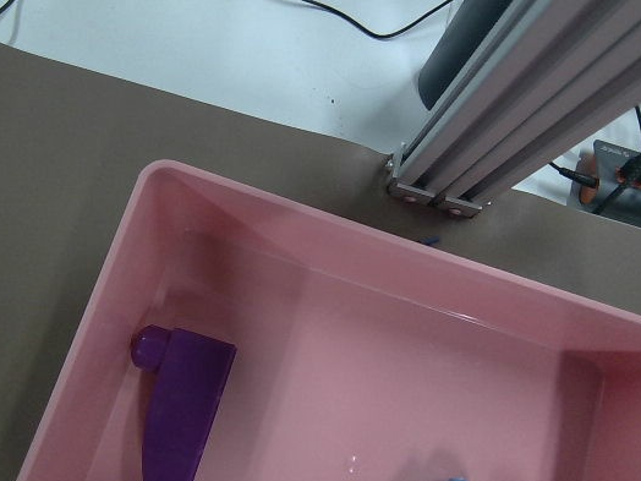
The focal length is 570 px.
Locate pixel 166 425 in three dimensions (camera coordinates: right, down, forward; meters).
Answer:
(-0.087, 0.105, 0.320)

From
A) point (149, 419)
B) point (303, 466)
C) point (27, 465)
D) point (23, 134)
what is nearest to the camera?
point (27, 465)

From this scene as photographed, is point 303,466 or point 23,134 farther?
point 23,134

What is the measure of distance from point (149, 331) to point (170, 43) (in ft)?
1.01

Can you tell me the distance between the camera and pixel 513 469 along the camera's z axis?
14.74 inches

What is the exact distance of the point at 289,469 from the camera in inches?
13.98

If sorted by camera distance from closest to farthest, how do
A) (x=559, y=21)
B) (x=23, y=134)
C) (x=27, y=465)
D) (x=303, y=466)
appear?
(x=559, y=21), (x=27, y=465), (x=303, y=466), (x=23, y=134)

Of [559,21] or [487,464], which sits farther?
[487,464]

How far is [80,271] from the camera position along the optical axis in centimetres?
36.6

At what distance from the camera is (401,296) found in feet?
1.27

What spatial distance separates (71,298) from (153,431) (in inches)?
4.17

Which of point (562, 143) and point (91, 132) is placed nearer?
point (562, 143)

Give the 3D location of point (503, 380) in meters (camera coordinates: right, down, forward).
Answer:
(0.123, 0.094, 0.386)

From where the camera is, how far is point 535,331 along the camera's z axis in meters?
0.37

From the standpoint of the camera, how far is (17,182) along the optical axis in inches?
14.68

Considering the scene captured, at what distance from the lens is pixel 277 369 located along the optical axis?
367 millimetres

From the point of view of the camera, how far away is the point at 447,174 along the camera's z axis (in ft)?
1.15

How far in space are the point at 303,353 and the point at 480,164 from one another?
0.16 meters

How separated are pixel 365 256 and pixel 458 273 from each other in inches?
2.05

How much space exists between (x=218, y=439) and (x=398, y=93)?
35.6 centimetres

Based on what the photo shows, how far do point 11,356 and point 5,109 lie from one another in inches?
6.59

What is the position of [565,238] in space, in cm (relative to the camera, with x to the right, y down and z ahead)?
(17.7, -0.2, 41.7)

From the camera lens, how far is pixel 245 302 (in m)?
0.37
